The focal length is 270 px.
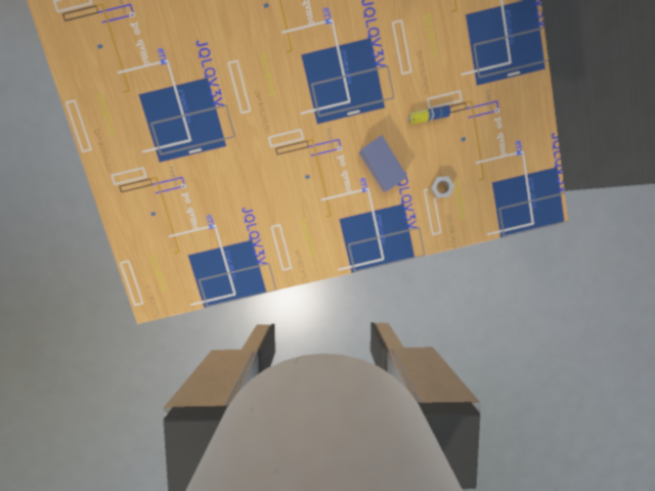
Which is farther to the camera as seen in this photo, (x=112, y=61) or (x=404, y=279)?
(x=404, y=279)

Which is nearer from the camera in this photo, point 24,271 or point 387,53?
point 387,53

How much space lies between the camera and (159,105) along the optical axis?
0.35m

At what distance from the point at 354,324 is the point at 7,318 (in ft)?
4.79

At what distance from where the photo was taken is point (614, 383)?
1.25m

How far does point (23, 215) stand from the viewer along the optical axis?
110.4 cm

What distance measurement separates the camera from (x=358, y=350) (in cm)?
120.4

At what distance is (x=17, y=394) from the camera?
3.928 feet

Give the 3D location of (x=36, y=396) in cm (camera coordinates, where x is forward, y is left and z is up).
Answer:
(120.0, 127.1, -65.9)

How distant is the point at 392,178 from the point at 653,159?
0.62 metres

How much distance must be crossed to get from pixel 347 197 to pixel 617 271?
58.32 inches

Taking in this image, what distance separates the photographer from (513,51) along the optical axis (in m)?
0.35

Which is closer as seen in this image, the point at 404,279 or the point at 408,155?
the point at 408,155

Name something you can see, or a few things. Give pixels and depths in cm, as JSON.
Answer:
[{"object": "battery", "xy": [429, 115], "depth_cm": 34.1}, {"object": "nut", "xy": [446, 184], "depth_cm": 35.9}, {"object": "block", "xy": [383, 164], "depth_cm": 33.6}]

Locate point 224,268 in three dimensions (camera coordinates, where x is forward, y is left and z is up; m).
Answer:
(0.374, 0.140, -0.031)

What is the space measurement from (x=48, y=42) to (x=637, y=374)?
84.10 inches

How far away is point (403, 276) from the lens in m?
1.17

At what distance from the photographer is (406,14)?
1.114 ft
